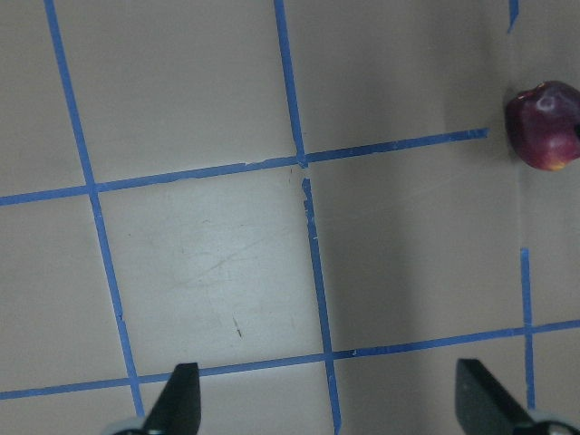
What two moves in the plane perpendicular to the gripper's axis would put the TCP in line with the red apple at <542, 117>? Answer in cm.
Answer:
right 22 cm, up 13 cm
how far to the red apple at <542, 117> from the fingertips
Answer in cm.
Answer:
about 36 cm
